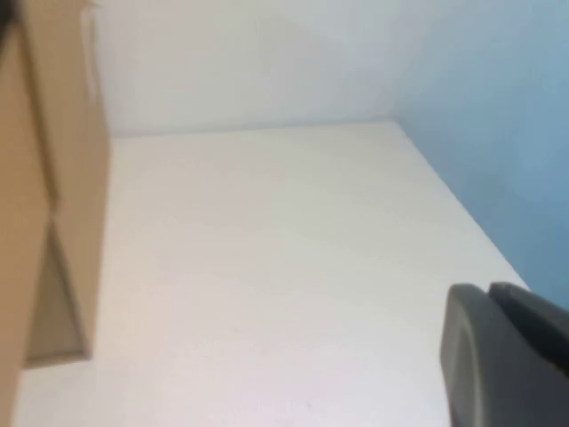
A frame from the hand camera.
How much distance separates the camera from the spot at 355,310?
1) 0.466 m
2) 2.035 m
3) 0.762 m
4) 1.245 m
Answer:
1) 0.466 m
Estimate depth: the spot at 539,347.
1) 0.089 m
2) 0.365 m
3) 0.181 m
4) 0.739 m
Answer:
1) 0.089 m
From this vantage point, how far off is the spot at 36,86?
1) 0.298 m
2) 0.424 m
Answer:
1) 0.298 m
From this vantage point, how far off is the spot at 158,298?
1) 0.133 m
2) 0.070 m
3) 0.478 m
4) 0.252 m
Answer:
3) 0.478 m
Do you think the spot at 216,254 or the spot at 218,133 is closer to the camera?
1) the spot at 218,133
2) the spot at 216,254
Answer:
2) the spot at 216,254
Along the viewing direction, how far away is the spot at 476,156?
1) 0.450 m
2) 0.812 m
3) 0.249 m
Answer:
2) 0.812 m
